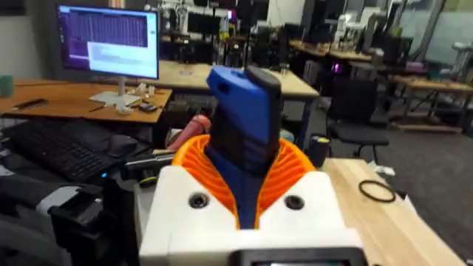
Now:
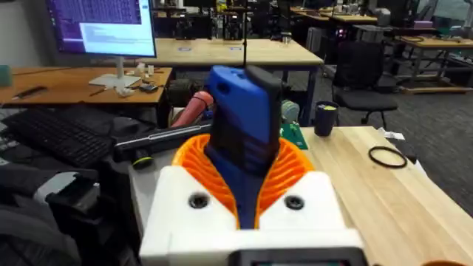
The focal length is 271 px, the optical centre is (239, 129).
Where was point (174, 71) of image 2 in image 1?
[174, 93]
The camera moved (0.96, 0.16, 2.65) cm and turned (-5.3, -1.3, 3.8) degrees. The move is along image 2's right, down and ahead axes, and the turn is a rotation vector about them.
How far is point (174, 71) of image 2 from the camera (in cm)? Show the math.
In image 1: (174, 93)
Lens distortion: small
Without the rotation = (174, 93) rotated by (5.3, 1.3, -3.8) degrees = (176, 72)
Parallax in x = 176 − 174 = 2 px, too small to triangulate
Depth ≈ 191.5 cm
